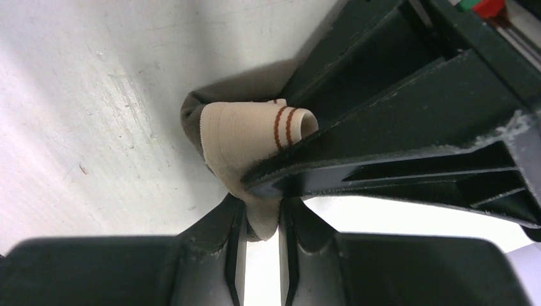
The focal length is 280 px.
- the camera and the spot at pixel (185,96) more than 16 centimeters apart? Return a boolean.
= false
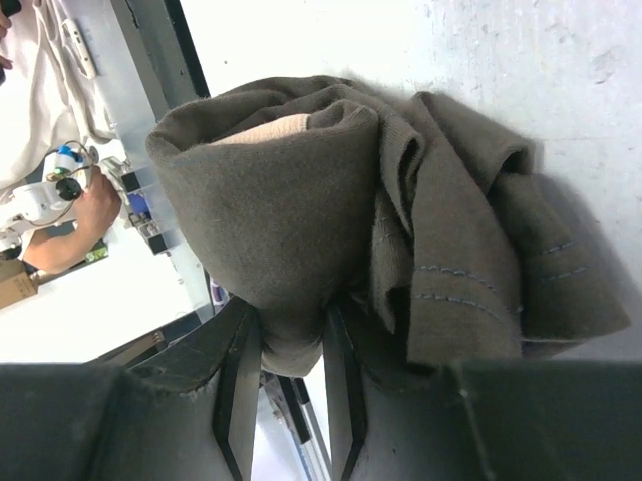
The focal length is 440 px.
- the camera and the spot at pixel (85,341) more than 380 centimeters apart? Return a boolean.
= false
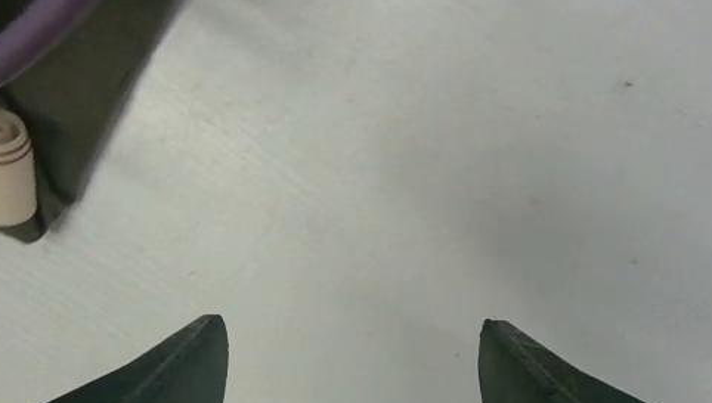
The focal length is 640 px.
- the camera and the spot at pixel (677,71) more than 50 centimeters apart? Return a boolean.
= false
